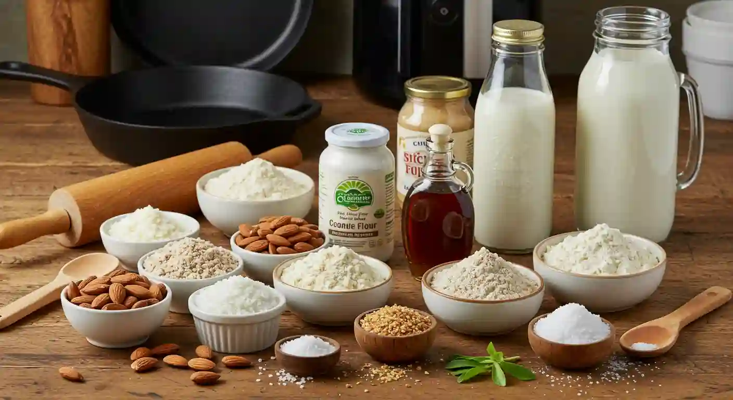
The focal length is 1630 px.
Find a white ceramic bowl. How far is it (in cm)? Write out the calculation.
Pixel: (599, 285)
Opposite edges: (535, 270), (658, 283)
Apparent span = √((658 - 535)² + (283 - 270)²) = 124 px
Actual span ≈ 12.2 cm
Depth = focal length × actual span / apparent span = 1630 × 12.2 / 124 = 160.4 cm
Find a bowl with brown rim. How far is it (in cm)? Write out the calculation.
Pixel: (482, 308)
Opposite edges: (425, 304), (538, 308)
Apparent span = √((538 - 425)² + (308 - 304)²) = 113 px
Actual span ≈ 10.7 cm
Depth = focal length × actual span / apparent span = 1630 × 10.7 / 113 = 154.3 cm
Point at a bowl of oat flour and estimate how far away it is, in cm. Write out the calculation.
Pixel: (599, 268)
Opposite edges: (533, 263), (664, 271)
Apparent span = √((664 - 533)² + (271 - 263)²) = 131 px
Actual span ≈ 12.9 cm
Depth = focal length × actual span / apparent span = 1630 × 12.9 / 131 = 160.5 cm
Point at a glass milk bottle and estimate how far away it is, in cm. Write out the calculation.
Pixel: (632, 125)
Opposite edges: (632, 233), (634, 7)
Apparent span = √((634 - 632)² + (233 - 7)²) = 226 px
Actual span ≈ 24.2 cm
Depth = focal length × actual span / apparent span = 1630 × 24.2 / 226 = 174.5 cm
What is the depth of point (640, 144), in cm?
173.4
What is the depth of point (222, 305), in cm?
152.3
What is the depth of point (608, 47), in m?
1.731
